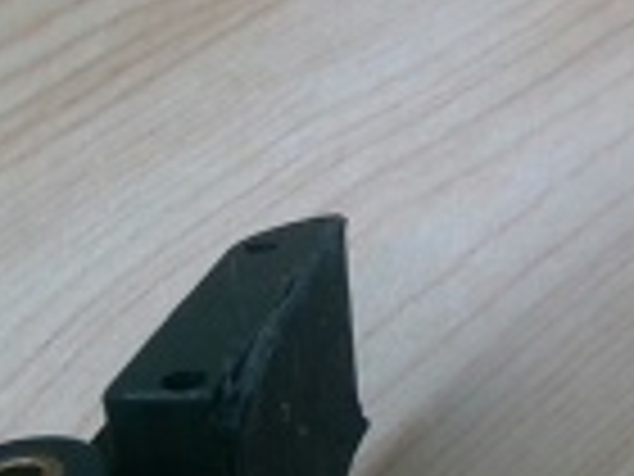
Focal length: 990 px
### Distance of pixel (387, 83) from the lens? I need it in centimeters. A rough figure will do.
That's 14 centimeters.

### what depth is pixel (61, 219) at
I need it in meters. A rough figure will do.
Looks like 0.14 meters.

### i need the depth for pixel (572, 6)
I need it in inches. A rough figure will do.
Roughly 6 inches from the viewpoint.

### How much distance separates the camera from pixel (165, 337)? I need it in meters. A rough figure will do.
About 0.08 meters from the camera.

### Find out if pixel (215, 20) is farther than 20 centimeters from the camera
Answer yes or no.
no

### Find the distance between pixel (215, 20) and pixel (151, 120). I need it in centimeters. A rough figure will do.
roughly 2 centimeters

